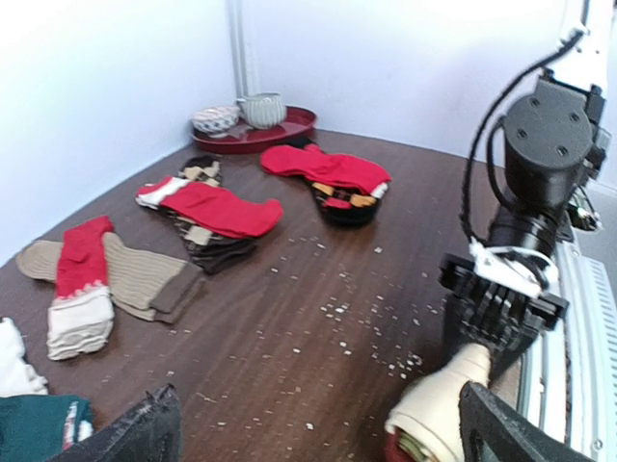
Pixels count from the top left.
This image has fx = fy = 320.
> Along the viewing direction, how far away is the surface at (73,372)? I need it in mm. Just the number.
243
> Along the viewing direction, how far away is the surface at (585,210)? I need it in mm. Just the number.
439
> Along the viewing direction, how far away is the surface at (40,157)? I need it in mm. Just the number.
407
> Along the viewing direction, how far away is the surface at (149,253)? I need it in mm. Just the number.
372
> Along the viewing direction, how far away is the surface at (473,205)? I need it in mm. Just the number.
460
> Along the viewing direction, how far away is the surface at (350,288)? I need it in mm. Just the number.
335
